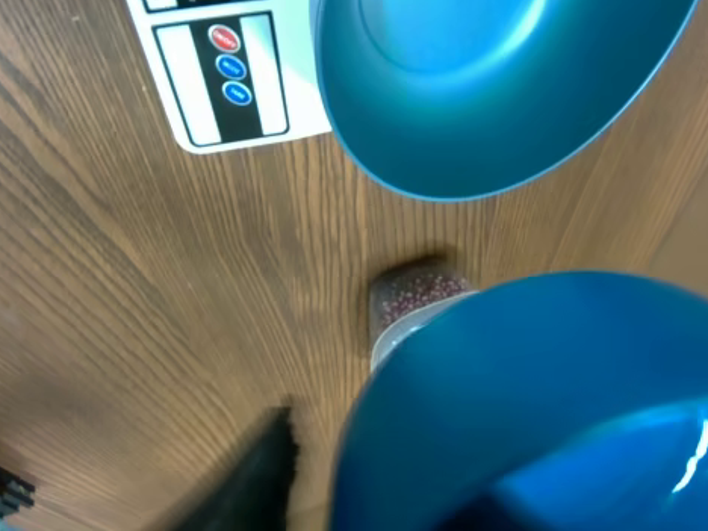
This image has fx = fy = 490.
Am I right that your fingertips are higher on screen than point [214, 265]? No.
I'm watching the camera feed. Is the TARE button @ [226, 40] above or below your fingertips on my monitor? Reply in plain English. In the picture, the TARE button @ [226, 40] is above the fingertips.
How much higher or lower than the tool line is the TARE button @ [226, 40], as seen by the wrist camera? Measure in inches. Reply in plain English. Shift 2.5 inches up to line up.
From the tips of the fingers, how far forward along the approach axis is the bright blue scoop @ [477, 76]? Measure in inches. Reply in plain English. About 8.5 inches along the axis.
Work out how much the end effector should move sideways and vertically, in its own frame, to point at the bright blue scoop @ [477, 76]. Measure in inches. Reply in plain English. Shift 2.5 inches to the right and 1.7 inches up.
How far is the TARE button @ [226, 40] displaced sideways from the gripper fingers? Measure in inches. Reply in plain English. Maybe 2.5 inches to the left.
